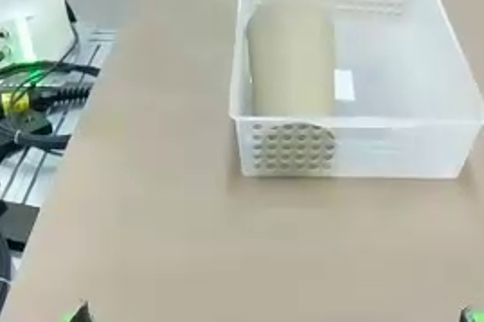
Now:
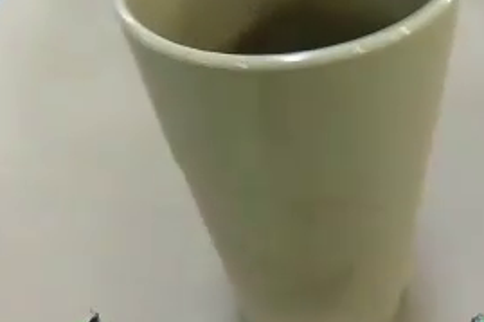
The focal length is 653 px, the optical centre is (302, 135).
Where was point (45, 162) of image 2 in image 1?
[142, 310]
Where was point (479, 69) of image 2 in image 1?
[467, 254]
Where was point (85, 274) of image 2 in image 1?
out of view
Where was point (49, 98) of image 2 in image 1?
[133, 255]
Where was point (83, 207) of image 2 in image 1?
out of view
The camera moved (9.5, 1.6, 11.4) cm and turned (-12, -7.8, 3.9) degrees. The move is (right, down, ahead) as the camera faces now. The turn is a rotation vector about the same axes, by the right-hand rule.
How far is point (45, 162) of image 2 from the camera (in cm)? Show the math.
Same point in image 1: (142, 310)
Lens distortion: too large to triangulate
Depth: about 33.3 cm
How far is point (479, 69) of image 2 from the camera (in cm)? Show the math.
Same point in image 1: (467, 254)
Lens distortion: too large to triangulate
Depth: about 35.8 cm
